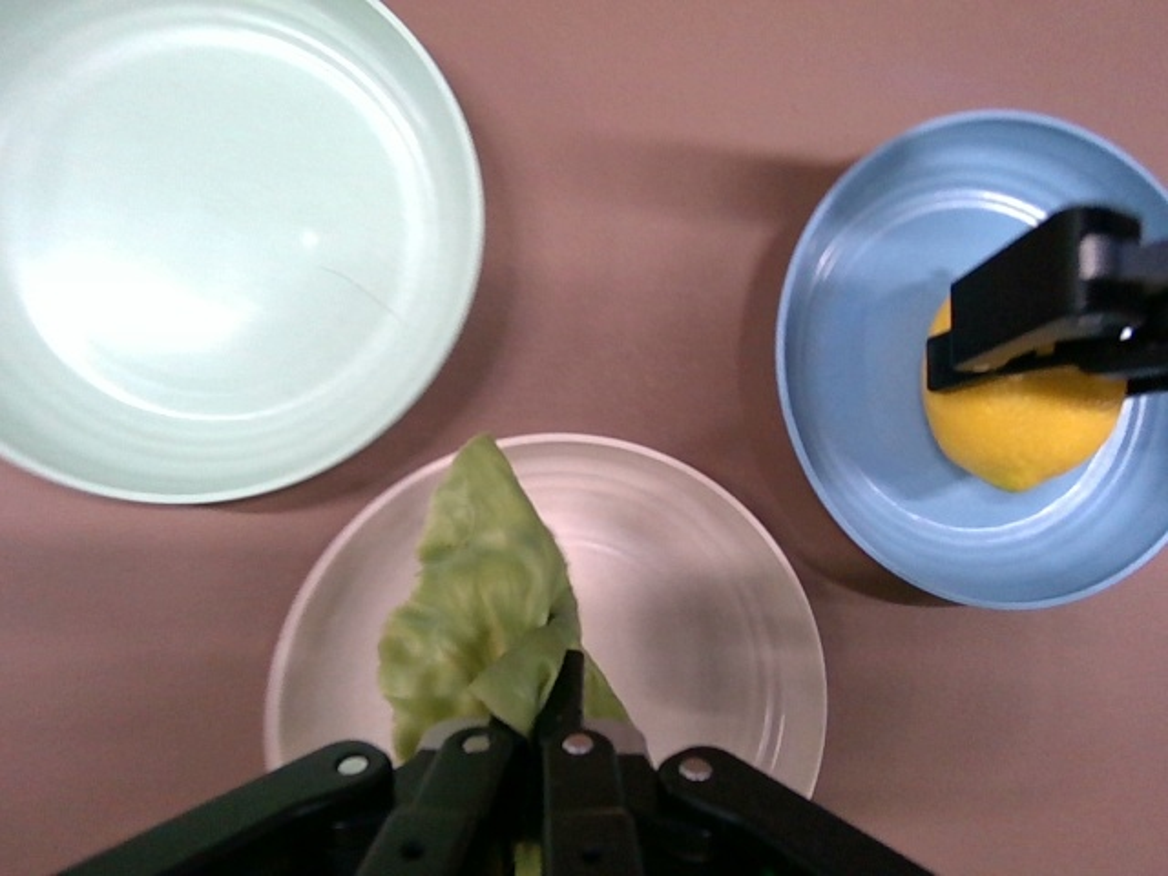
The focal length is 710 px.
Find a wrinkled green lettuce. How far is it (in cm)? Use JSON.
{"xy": [480, 637], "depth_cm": 15.8}
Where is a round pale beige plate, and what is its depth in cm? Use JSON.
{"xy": [696, 612], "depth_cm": 27.5}
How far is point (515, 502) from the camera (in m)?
0.17
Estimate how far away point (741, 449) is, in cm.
28.5
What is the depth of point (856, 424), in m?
0.29
